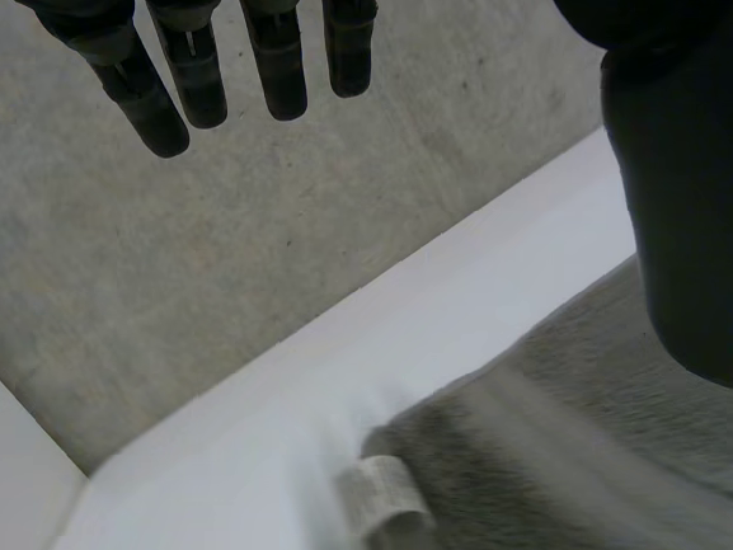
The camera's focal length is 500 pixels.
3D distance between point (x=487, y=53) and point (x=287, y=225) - 349 millimetres
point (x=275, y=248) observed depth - 621 millimetres
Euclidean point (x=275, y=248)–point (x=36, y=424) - 337 millimetres
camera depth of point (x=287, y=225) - 621 millimetres
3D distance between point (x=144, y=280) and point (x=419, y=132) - 389 millimetres
